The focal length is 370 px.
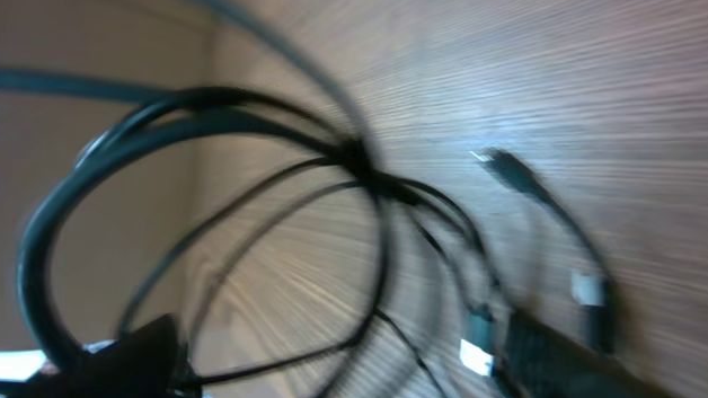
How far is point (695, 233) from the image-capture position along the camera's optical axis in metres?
0.131

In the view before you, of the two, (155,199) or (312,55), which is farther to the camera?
(155,199)

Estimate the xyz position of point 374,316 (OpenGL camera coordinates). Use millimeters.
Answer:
(15, -87, -271)

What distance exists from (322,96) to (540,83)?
21.5 cm

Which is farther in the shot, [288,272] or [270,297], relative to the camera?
[270,297]

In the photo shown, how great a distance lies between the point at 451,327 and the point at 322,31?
0.974ft

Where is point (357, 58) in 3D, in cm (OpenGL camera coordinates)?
(0.3, 12.0, -31.1)

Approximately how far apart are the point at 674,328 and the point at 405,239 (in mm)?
145

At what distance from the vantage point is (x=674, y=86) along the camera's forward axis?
13.9cm

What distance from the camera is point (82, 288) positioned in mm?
702

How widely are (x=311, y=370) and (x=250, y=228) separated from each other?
21.2cm

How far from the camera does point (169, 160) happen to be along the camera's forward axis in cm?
76.3

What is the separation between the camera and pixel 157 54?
0.749 metres

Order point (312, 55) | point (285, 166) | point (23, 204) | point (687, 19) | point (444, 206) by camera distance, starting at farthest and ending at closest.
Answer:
point (23, 204)
point (285, 166)
point (312, 55)
point (444, 206)
point (687, 19)

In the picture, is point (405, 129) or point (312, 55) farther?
point (312, 55)

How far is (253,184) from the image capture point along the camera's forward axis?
0.490 meters

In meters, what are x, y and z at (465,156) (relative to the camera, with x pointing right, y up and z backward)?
(0.065, 0.025, -0.215)

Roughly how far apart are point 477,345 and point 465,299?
0.085 ft

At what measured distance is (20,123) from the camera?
64.2cm

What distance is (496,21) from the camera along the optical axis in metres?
0.203

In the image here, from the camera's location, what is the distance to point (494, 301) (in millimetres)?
194

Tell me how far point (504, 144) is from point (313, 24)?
26.8 centimetres

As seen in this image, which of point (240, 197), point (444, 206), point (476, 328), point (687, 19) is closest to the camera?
point (687, 19)
